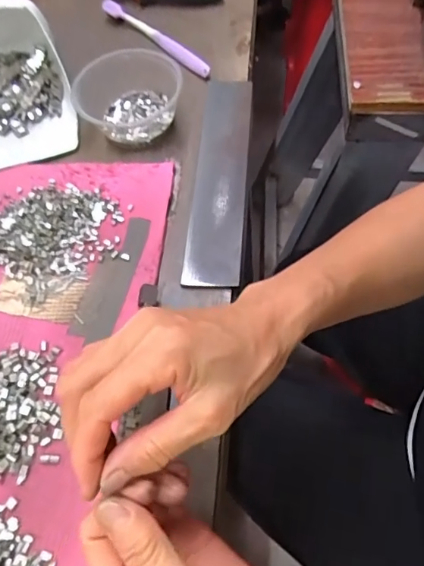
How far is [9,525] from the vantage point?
330mm

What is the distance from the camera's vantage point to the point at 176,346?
225 mm

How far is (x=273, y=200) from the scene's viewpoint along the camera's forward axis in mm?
1170

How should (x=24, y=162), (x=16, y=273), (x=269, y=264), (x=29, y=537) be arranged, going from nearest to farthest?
(x=29, y=537) < (x=16, y=273) < (x=24, y=162) < (x=269, y=264)

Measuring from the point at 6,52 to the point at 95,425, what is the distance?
0.483 metres

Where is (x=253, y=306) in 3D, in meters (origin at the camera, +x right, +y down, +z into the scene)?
(0.024, 0.013, 0.272)

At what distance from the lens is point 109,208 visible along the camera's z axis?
1.426 ft

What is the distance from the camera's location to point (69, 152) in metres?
0.483

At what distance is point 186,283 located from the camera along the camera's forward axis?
0.406 m

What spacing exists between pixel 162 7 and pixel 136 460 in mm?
552

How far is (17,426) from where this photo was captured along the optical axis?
0.353 meters

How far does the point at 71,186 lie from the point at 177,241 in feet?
0.377

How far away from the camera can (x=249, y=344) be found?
0.809 ft

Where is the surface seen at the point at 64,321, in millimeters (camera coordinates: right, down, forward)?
(-119, 30, 395)

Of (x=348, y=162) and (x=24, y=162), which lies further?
(x=348, y=162)

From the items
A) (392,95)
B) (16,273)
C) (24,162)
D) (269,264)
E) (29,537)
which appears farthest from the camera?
(269,264)

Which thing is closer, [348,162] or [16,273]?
[16,273]

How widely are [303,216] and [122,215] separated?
37.9 cm

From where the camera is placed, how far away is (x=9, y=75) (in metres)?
0.508

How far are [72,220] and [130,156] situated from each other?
0.100 m

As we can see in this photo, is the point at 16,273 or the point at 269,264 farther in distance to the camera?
the point at 269,264

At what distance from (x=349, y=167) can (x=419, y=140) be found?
93mm

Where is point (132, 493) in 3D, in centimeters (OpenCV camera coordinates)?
(-3.7, 9.9, 23.8)
